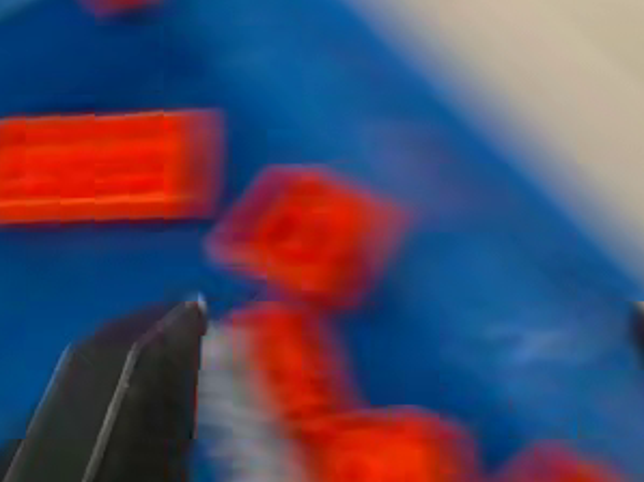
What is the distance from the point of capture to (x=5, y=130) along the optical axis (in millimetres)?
241

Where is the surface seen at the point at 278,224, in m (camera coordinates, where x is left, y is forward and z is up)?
(0.011, 0.220, 0.004)

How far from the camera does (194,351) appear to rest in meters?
0.09

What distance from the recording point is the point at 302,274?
213 millimetres

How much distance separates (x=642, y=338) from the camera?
0.321 feet

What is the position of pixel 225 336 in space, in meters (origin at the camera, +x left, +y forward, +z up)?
(0.024, 0.205, -0.023)

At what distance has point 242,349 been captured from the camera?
0.665 ft

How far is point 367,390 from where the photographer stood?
20.1cm

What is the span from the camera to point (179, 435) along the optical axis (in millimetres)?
86

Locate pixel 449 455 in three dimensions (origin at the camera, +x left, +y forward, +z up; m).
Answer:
(-0.027, 0.184, -0.046)

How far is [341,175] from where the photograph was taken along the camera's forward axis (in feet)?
0.77

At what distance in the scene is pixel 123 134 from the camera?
0.24m
